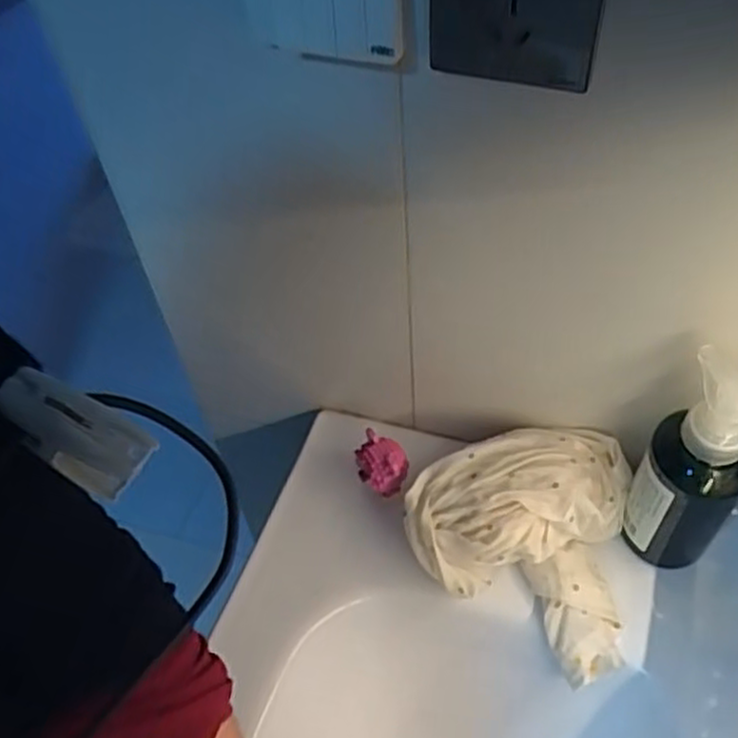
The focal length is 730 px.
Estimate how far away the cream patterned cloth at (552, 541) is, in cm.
55.4
